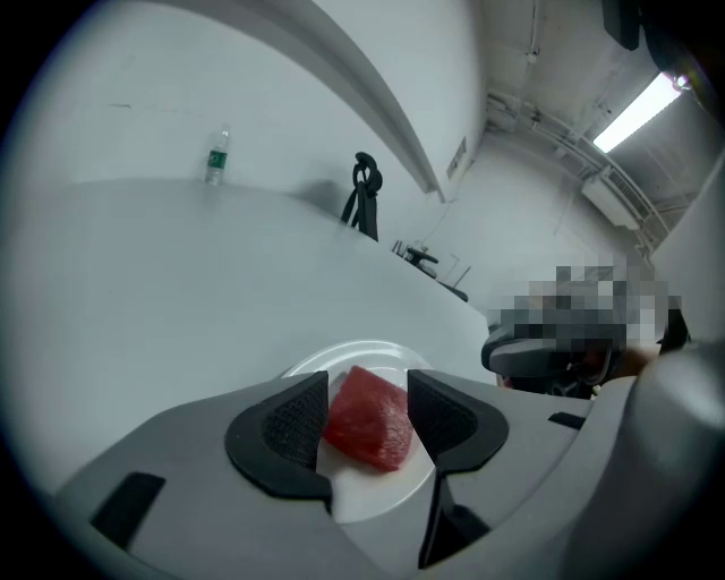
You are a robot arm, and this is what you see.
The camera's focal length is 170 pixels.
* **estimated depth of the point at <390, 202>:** 5 ft
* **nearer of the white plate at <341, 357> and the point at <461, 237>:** The white plate at <341, 357>
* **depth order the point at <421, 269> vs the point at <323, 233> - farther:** The point at <421, 269>
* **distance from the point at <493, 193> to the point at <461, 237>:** 3 ft
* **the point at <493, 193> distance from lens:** 7 ft
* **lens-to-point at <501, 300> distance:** 8 ft
